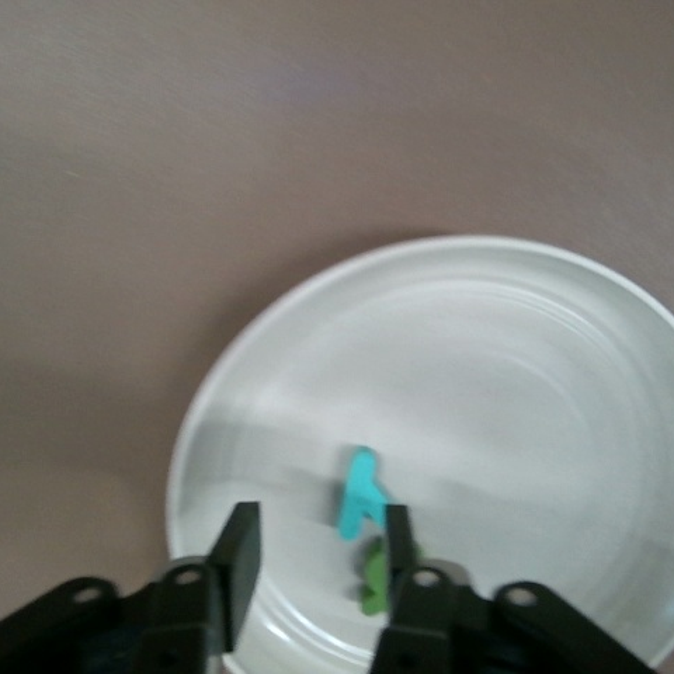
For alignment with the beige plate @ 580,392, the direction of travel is right.
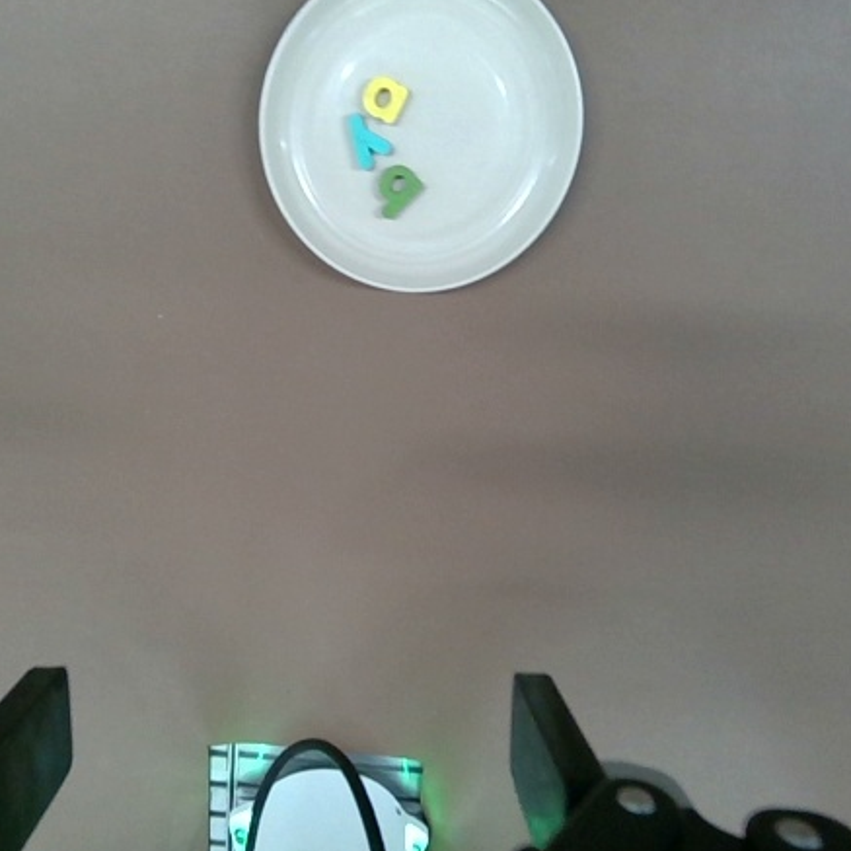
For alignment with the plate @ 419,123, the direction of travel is right.
